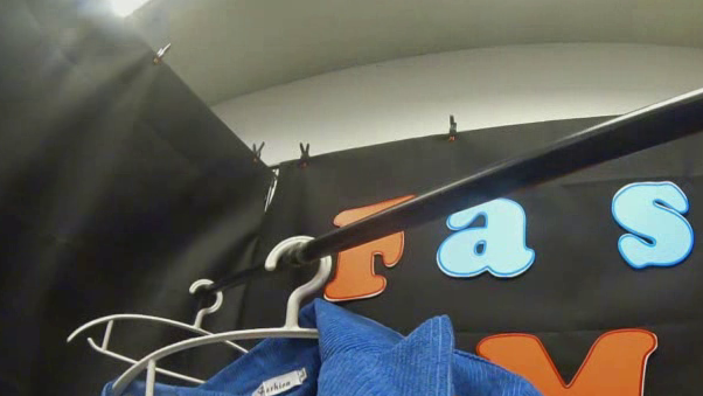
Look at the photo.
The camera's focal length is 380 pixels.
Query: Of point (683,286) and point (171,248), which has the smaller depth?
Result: Point (683,286)
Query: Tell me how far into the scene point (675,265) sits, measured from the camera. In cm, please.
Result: 57.3 centimetres
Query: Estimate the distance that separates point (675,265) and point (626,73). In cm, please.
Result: 152.5 centimetres
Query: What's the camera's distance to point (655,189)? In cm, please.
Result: 69.8 centimetres
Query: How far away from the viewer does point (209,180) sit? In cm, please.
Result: 124.5 centimetres
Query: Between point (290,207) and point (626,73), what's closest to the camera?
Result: Point (290,207)
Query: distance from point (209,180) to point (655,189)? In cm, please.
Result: 135.1 centimetres
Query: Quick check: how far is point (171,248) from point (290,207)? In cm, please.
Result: 43.9 centimetres
